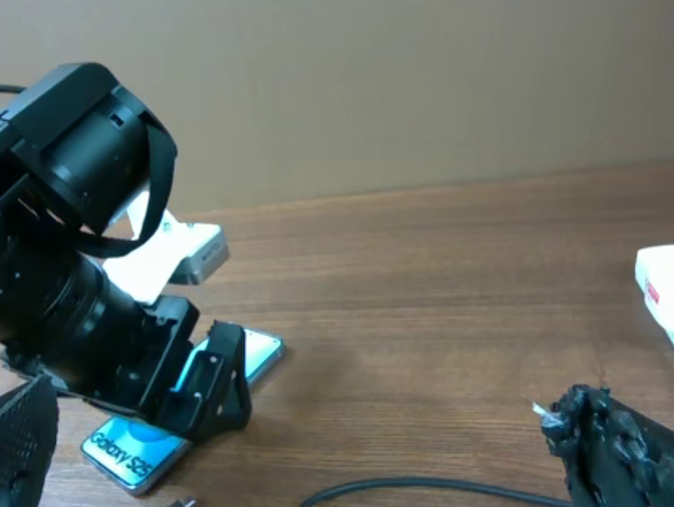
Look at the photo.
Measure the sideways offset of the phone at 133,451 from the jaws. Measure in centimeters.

11.1 cm to the left.

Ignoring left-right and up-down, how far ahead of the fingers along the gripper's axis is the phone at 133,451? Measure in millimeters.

161 mm.

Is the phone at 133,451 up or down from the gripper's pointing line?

Down.

